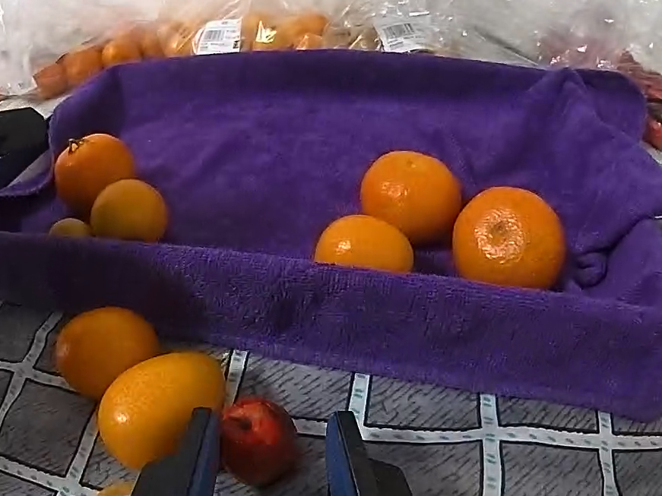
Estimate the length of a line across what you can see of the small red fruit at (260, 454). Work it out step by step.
Actual span ≈ 2.6 cm
Edge pixels: (260, 397), (260, 488)
Span in pixels = 488 − 397 = 91 px
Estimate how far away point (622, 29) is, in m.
0.216
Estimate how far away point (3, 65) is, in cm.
34.5
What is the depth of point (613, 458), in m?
0.111
